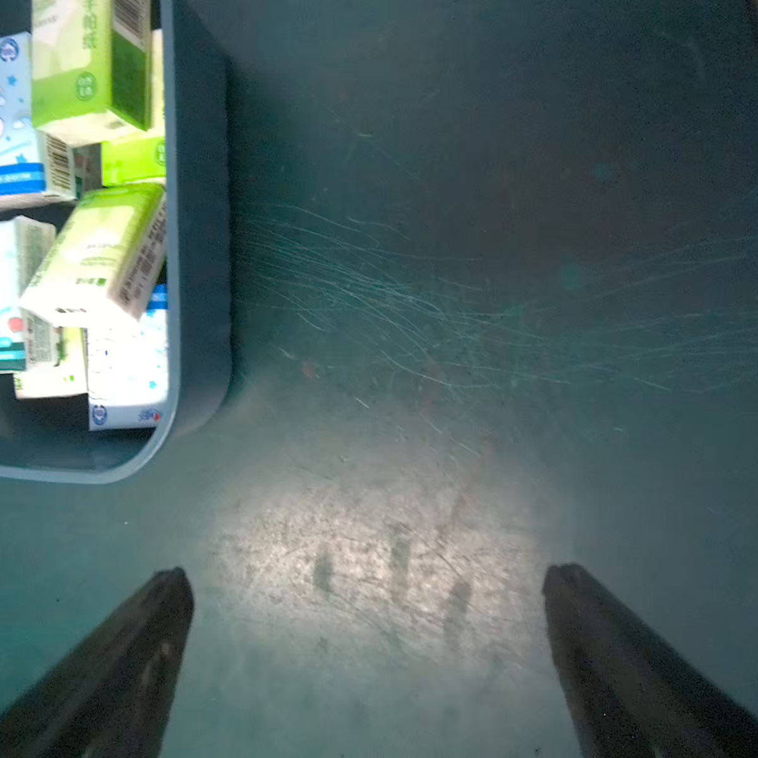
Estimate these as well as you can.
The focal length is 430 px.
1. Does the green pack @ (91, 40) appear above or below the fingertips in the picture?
Above
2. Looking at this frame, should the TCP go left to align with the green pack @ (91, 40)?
Yep
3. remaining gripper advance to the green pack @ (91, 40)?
178 millimeters
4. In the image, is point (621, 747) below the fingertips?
Yep
